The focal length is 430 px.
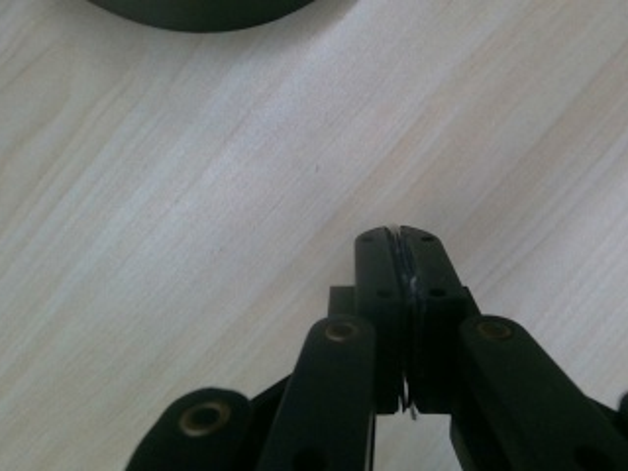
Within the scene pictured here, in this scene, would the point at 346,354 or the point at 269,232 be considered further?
the point at 269,232

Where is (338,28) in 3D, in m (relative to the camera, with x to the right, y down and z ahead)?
(0.009, -0.072, 0.147)

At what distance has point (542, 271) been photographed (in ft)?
0.501

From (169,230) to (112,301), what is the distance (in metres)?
0.033

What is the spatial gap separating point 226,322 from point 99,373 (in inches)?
1.96

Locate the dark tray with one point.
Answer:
(197,8)

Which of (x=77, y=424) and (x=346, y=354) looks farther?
(x=77, y=424)

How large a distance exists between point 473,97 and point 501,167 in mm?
27

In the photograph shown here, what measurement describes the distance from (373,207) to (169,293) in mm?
80

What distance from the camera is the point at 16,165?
0.154m

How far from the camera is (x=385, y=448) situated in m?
0.160

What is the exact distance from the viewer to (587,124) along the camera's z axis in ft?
0.483

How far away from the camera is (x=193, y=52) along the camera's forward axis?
14.9cm

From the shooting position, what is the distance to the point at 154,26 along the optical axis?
14.6cm

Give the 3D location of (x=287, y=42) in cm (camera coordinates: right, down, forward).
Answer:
(-0.9, -6.7, 14.8)

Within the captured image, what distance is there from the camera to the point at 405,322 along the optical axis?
0.080 meters

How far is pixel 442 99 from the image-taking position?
14.8cm
